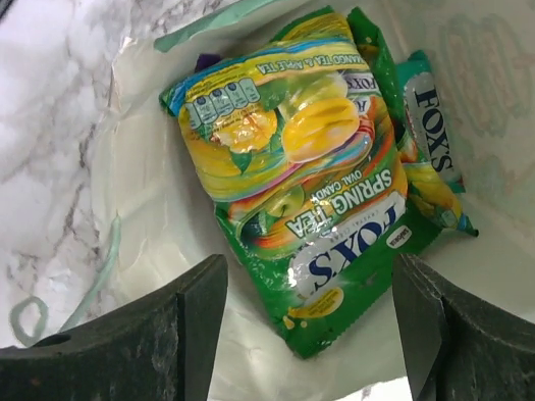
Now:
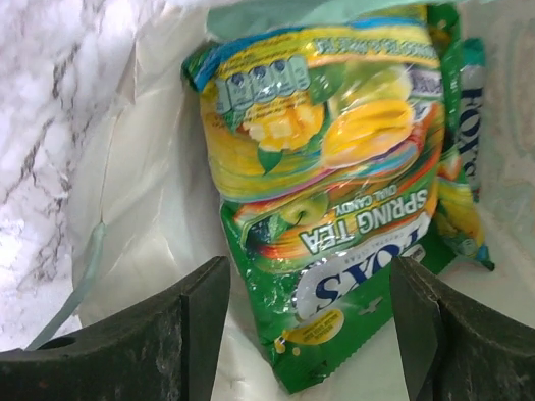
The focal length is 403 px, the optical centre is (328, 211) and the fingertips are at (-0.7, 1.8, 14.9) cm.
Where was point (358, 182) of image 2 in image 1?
[325, 172]
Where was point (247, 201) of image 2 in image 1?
[233, 200]
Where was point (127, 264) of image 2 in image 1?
[147, 262]
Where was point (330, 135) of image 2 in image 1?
[286, 133]
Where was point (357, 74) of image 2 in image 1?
[298, 84]
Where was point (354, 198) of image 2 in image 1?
[325, 186]
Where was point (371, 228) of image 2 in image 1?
[347, 209]
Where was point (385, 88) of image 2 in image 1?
[325, 90]
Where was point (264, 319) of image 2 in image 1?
[270, 300]
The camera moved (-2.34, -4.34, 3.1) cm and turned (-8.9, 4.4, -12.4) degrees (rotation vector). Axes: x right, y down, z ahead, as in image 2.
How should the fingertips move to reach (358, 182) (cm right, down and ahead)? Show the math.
Same point in image 1: (325, 172)
Lens distortion: small
Without the rotation = (325, 172) rotated by (8.9, -4.4, 12.4) degrees = (309, 104)
Parallax in y = 104 - 182 = -78 px
Pixels from centre = 104 - 211 = -107 px
Depth = (focal length * move down - pixels from centre * move ahead) / parallax = (403 * (-4.34) - (-107) * 3.1) / (-78) = (-1749.02 - (-331.7)) / (-78) = -1417.32 / (-78) = 18.2 cm
Right of the camera = (x - centre x) * depth / focal length = (358 - 328) * 18.2 / 403 = 1.4 cm
Down from the camera = (y - centre y) * depth / focal length = (182 - 211) * 18.2 / 403 = -1.3 cm
From the fingertips = (right, down, depth) - fingertips = (1.4, -1.3, 18.2) - (-0.7, 1.8, 14.9) = (2.1, -3.1, 3.3) cm
Between the fingers? no
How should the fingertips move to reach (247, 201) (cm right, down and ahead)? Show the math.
Same point in image 1: (233, 200)
Lens distortion: small
Without the rotation = (233, 200) rotated by (8.9, -4.4, 12.4) degrees = (209, 111)
Parallax in y = 111 - 201 = -90 px
Pixels from centre = 111 - 211 = -100 px
Depth = (focal length * move down - pixels from centre * move ahead) / parallax = (403 * (-4.34) - (-100) * 3.1) / (-90) = (-1749.02 - (-310)) / (-90) = -1439.02 / (-90) = 16.0 cm
Right of the camera = (x - centre x) * depth / focal length = (247 - 328) * 16.0 / 403 = -3.2 cm
Down from the camera = (y - centre y) * depth / focal length = (201 - 211) * 16.0 / 403 = -0.4 cm
From the fingertips = (right, down, depth) - fingertips = (-3.2, -0.4, 16.0) - (-0.7, 1.8, 14.9) = (-2.5, -2.2, 1.1) cm
Between the fingers? no
